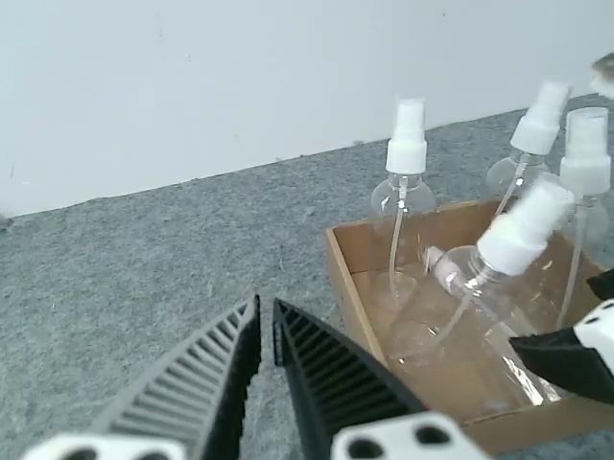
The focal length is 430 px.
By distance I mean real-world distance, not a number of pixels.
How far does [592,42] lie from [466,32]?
159mm

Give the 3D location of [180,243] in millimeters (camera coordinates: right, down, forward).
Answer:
(-137, 10, 473)

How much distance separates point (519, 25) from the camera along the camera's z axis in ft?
1.64

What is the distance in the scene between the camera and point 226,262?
0.44m

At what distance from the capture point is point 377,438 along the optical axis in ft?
0.25

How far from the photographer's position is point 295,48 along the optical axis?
49.1 cm

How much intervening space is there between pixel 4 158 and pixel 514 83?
0.64 metres

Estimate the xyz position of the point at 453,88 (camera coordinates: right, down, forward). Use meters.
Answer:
(0.185, -0.185, 0.547)

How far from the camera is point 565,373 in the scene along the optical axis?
176 mm

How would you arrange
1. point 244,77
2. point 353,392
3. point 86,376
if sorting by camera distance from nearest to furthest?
point 353,392 → point 86,376 → point 244,77

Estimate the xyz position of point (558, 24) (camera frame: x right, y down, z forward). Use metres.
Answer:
(0.292, -0.244, 0.501)

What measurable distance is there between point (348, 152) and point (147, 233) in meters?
0.27

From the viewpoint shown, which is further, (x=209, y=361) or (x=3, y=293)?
(x=3, y=293)

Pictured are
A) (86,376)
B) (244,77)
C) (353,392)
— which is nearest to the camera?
(353,392)

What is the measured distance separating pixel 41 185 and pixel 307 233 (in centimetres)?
36.5

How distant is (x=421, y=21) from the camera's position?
489 millimetres

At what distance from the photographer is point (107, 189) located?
1.922ft

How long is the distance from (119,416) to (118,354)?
0.32m

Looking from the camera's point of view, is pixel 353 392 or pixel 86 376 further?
pixel 86 376

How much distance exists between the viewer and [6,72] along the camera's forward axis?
1.482 feet

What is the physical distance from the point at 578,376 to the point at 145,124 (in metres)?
0.51

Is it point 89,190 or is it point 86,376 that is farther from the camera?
point 89,190

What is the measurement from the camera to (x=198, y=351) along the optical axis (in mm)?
104
